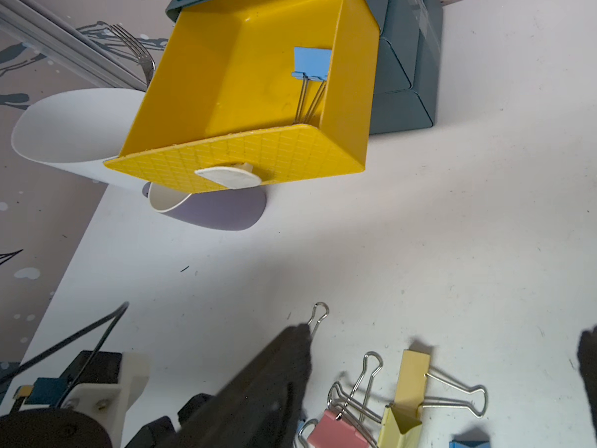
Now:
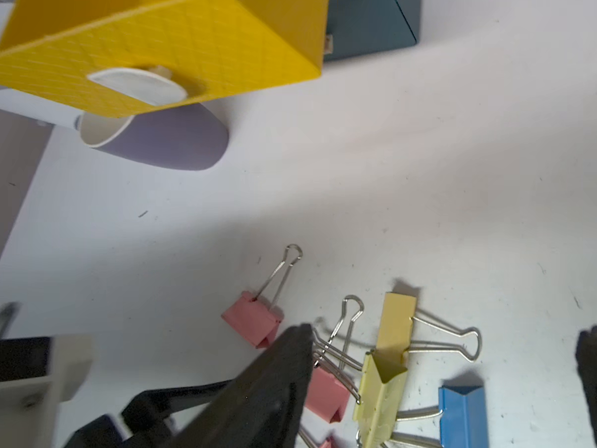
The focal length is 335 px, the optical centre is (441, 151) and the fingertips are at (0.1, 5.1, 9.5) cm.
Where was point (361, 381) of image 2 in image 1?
[380, 434]
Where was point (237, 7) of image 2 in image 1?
[317, 133]
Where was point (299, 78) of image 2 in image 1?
[347, 171]
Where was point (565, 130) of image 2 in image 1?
[559, 207]
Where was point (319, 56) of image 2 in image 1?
[364, 156]
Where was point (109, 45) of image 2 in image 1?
[215, 151]
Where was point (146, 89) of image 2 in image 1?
[232, 179]
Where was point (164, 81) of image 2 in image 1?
[248, 175]
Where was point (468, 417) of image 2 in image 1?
out of view
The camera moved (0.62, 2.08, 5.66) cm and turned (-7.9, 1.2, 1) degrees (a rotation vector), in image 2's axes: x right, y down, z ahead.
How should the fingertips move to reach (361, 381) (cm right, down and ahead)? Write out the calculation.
Same point in image 1: (380, 434)
Lens distortion: small
Without the rotation = (380, 434) rotated by (7.9, -1.2, -1) degrees = (383, 364)
Disparity in x = 383 - 361 = 22 px
Pixels from centre = 383 - 441 = -58 px
Depth = (focal length * move right - pixels from centre * move ahead) / disparity = (335 * 0.62 - (-58) * 5.66) / 22 = (207.7 - (-328.28)) / 22 = 535.98 / 22 = 24.4 cm
Right of the camera ≈ -5.9 cm
Down from the camera ≈ 15.7 cm
Offset = (right, down, depth) - fingertips = (-5.9, 15.7, 24.4) - (0.1, 5.1, 9.5) = (-6.0, 10.6, 14.9) cm
Between the fingers? no
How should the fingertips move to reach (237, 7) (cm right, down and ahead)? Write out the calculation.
Same point in image 1: (317, 133)
Lens distortion: small, but non-square pixels can throw off triangulation
Depth by eye ≈ 14.3 cm
Right of the camera ≈ -8.8 cm
Down from the camera ≈ -5.8 cm
Offset = (right, down, depth) - fingertips = (-8.8, -5.8, 14.3) - (0.1, 5.1, 9.5) = (-8.9, -10.9, 4.8) cm
Between the fingers? no
